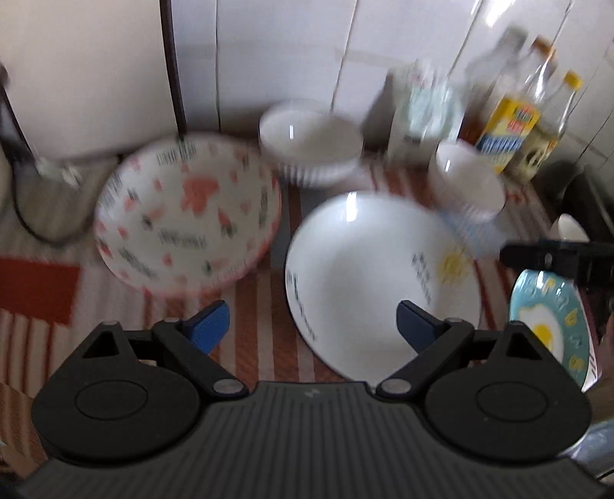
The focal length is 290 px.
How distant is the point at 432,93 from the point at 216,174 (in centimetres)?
29.3

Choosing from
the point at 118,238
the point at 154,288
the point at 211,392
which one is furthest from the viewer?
the point at 118,238

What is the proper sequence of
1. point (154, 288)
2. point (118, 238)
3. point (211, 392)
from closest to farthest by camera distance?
point (211, 392) → point (154, 288) → point (118, 238)

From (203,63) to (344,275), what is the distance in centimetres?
29.1

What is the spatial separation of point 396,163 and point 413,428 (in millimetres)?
375

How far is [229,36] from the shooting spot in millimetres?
254

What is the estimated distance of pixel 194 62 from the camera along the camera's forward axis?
273mm

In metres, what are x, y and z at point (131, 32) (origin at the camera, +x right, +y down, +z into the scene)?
(-0.189, -0.217, 0.199)

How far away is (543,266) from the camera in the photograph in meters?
0.15

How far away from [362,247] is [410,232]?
0.190ft

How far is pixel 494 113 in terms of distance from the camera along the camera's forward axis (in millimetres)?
303

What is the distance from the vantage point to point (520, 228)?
36.4cm

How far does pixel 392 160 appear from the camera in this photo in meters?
0.38

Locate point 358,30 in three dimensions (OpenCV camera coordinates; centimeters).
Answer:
(5.5, -23.6, 26.1)

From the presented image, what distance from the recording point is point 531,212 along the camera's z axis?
39.3cm

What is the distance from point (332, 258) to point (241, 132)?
0.737 feet

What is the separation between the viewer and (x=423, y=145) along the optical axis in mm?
345

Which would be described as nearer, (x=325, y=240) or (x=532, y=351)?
(x=532, y=351)

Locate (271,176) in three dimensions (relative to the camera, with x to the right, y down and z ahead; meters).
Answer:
(-0.040, -0.064, 0.295)

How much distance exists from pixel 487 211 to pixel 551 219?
10.72 inches

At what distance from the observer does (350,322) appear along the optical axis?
245mm

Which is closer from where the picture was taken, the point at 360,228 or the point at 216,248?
the point at 216,248

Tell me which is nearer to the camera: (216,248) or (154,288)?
(154,288)
